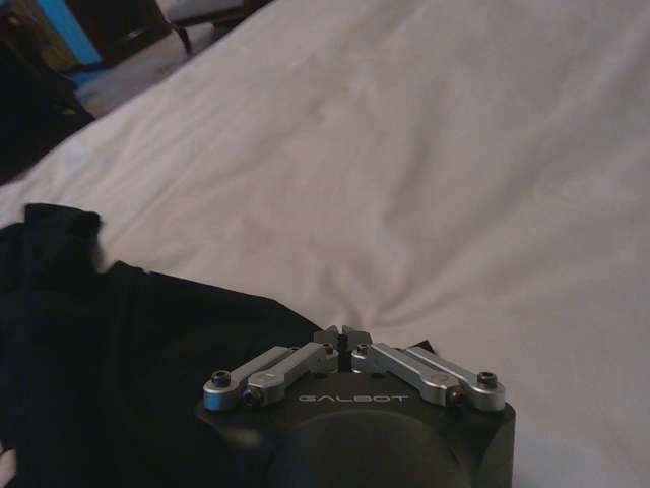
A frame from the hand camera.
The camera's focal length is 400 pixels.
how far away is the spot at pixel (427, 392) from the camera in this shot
around 5 in
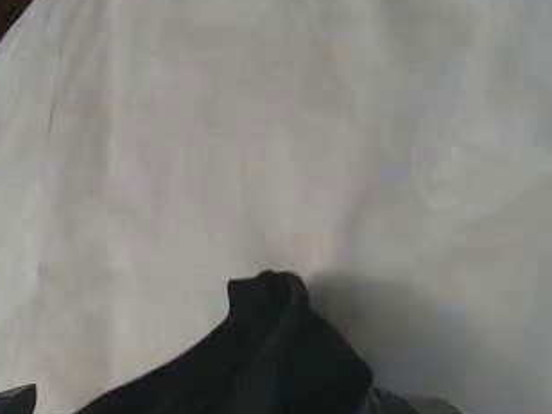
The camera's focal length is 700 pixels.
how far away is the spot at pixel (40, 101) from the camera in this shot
around 35 in
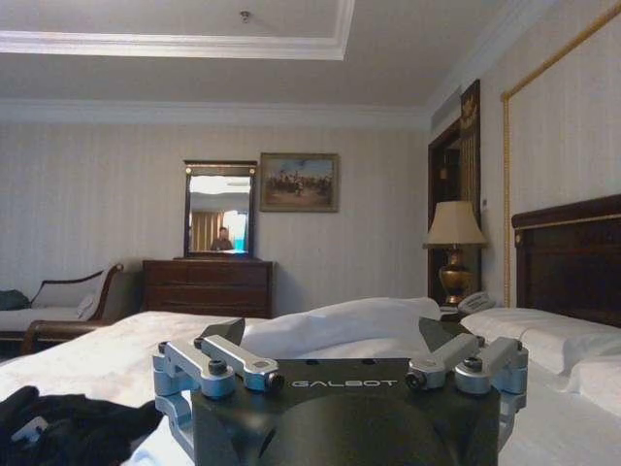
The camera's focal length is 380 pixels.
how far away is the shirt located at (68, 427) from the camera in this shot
around 21 in
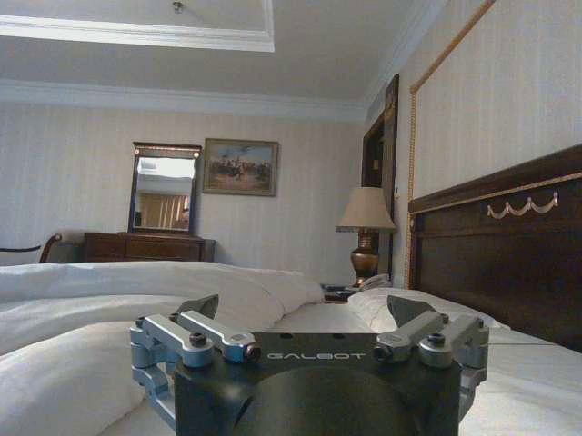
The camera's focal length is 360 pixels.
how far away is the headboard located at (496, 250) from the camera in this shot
around 50 in
